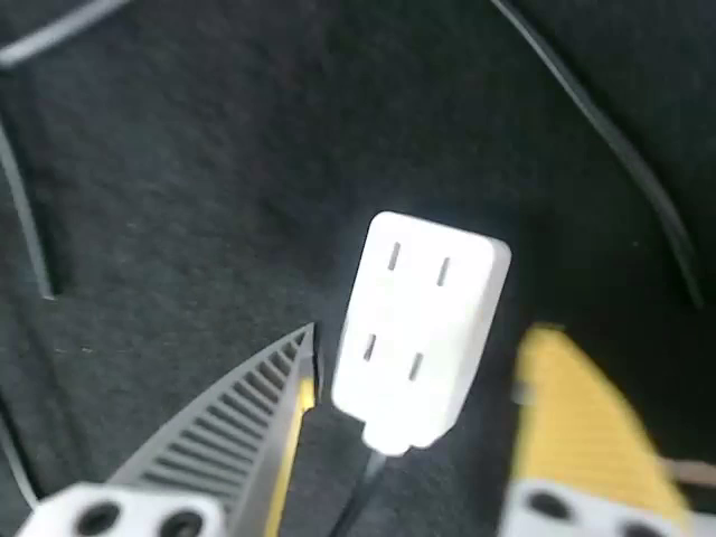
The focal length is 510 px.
Could you check which is nearer to the camera, the surface at (484, 394) or the surface at (596, 79)? The surface at (596, 79).
Could you check which is nearer to the camera, the surface at (200, 254) or the surface at (676, 218)? The surface at (676, 218).
Could you check which is nearer to the camera, the surface at (47, 273) or the surface at (264, 360)? The surface at (264, 360).
How far does the camera sit from the surface at (449, 255), in inches? 4.4 in.
Calculate the distance from the surface at (47, 273) to the surface at (200, 254). Measure in inches. 2.0 in.
Distance from the surface at (596, 79) to the surface at (449, 255), in inches? 2.1 in.
